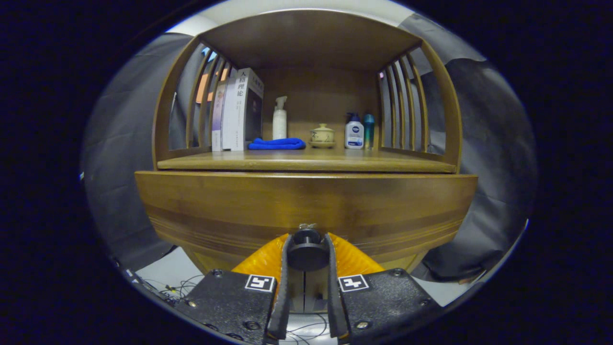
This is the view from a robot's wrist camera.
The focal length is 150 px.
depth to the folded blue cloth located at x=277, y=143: 38 cm.
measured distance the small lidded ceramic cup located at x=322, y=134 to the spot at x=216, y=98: 34 cm.
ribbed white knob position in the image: Ribbed white knob not found.
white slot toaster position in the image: Not in view.
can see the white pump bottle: True.
